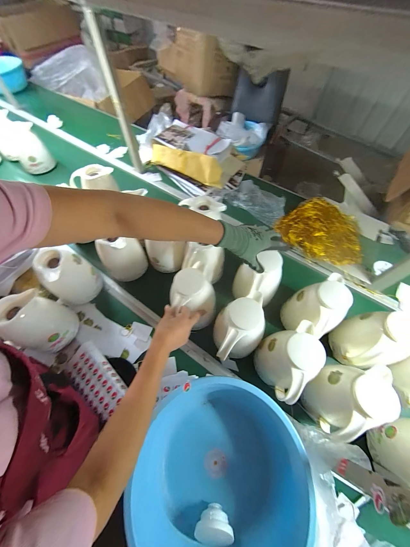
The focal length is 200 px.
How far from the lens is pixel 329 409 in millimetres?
499

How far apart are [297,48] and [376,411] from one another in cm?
61.7

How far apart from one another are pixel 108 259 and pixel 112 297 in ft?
0.53

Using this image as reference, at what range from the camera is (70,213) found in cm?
27.8

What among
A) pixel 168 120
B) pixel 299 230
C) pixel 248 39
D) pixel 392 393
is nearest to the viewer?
pixel 248 39

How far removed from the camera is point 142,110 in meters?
1.79

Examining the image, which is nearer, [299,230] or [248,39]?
[248,39]

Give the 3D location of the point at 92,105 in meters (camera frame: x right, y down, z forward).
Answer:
(-0.828, -1.239, 1.494)

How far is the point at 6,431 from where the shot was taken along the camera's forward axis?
0.21 metres

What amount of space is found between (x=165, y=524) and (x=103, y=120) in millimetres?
2051

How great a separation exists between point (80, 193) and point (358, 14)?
14.08 inches

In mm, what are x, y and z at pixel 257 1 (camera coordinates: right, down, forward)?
(56, -289, 216)

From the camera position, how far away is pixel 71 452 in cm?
41.4

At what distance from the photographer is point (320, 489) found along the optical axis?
1.573 ft

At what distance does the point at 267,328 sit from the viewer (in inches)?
27.78

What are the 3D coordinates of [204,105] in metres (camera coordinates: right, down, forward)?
(-0.008, -1.610, 1.950)

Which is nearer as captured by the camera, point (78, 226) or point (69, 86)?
point (78, 226)

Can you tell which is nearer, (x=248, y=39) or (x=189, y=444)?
(x=248, y=39)

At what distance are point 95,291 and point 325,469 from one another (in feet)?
2.60

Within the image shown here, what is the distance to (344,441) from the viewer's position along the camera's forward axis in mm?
433

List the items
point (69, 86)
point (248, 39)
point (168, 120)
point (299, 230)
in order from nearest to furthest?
point (248, 39)
point (299, 230)
point (168, 120)
point (69, 86)

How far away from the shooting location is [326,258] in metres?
0.77

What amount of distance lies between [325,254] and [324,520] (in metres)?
0.72
